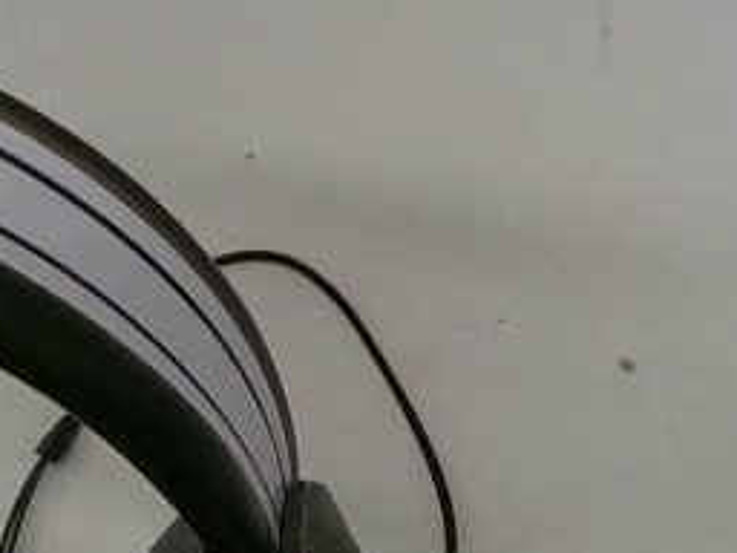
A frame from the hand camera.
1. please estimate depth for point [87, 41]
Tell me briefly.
Looks like 61.6 centimeters.
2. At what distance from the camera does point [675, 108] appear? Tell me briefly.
Maybe 50.4 centimeters.
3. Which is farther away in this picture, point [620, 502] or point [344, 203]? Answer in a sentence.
Point [344, 203] is the farther one.
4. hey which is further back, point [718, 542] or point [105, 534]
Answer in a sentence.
That would be point [105, 534].
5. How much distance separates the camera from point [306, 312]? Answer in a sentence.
It's about 51.0 centimeters away.
